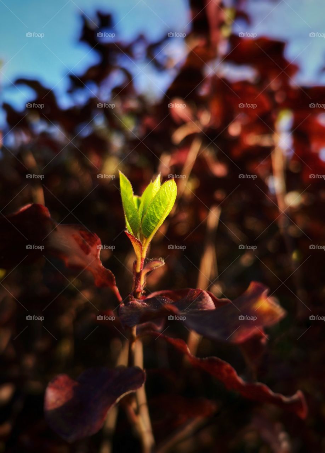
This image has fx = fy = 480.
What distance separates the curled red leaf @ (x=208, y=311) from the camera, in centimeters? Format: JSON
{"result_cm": 15.0}
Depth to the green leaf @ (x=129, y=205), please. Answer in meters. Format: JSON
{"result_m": 0.161}
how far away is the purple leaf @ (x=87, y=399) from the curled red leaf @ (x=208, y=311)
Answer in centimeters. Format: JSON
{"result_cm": 4.9}
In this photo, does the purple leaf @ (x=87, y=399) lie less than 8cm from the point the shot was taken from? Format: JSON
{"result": false}
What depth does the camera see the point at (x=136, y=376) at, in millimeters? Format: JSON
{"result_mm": 161}
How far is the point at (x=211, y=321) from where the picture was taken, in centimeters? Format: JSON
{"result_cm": 14.4}
